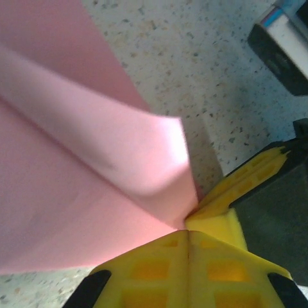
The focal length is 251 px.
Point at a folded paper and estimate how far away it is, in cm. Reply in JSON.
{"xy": [76, 192], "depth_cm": 11.2}
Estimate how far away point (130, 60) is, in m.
0.123
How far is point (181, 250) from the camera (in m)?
0.075
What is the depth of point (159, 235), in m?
0.133
